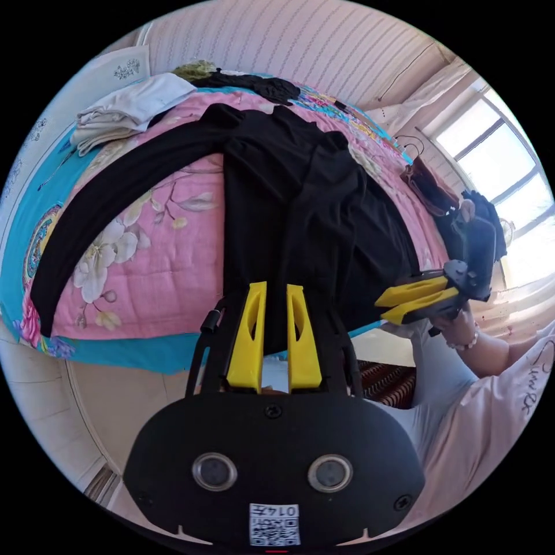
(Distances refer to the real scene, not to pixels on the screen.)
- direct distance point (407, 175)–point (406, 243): 54.0cm
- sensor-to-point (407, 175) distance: 52.4cm
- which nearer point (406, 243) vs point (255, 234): Point (255, 234)
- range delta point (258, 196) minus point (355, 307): -3.8cm
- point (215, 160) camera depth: 21.6cm
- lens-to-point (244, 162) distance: 21.6cm
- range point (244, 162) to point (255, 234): 13.5cm
